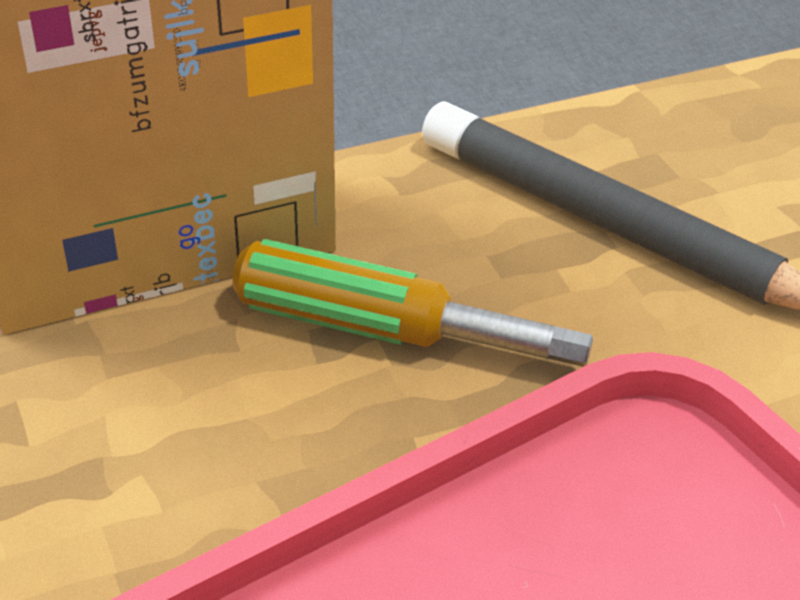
viewer distance to the marker seen at [615, 206] = 38.5 centimetres
depth difference (pixel [734, 303] farther than pixel [82, 558]) = 6.8 centimetres
the screwdriver seen at [385, 303] range from camera = 34.8 centimetres
pixel [101, 163] depth from viewpoint = 33.4 centimetres
